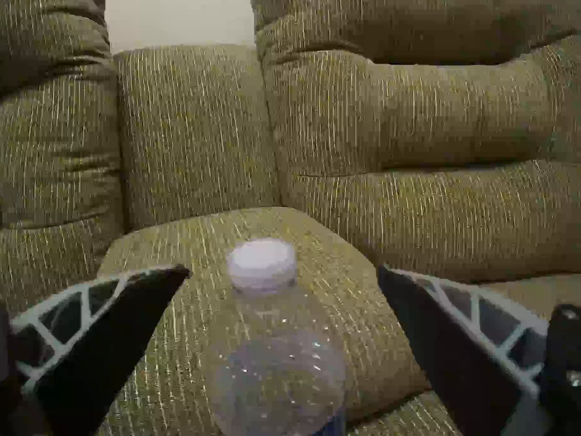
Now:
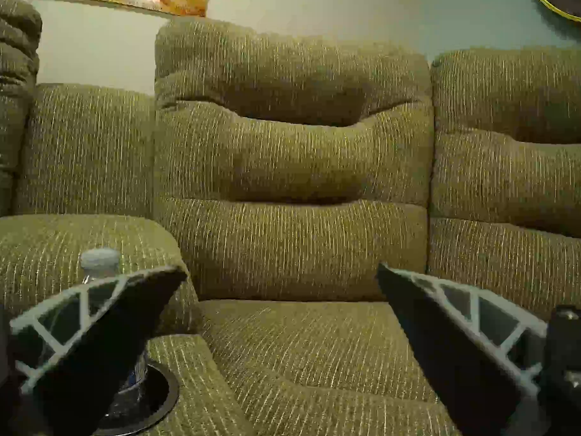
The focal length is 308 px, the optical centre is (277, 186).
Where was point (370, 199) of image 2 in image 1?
[545, 158]
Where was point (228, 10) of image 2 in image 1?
out of view
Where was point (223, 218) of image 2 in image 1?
[376, 196]
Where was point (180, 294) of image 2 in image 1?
hidden
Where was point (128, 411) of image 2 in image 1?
out of view
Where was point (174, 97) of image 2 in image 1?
[293, 49]
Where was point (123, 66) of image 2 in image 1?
[200, 14]
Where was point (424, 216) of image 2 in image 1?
out of view
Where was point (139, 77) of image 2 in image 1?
[220, 24]
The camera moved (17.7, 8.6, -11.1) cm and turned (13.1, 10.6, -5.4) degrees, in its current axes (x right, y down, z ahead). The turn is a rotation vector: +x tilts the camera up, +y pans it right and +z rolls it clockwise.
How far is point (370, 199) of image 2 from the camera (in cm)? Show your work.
Match in image 1: (545, 158)
Lens distortion: too large to triangulate
Depth ≈ 67.9 cm
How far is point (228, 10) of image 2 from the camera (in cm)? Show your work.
Match in image 1: out of view, so can't triangulate
Depth ≈ 112.5 cm
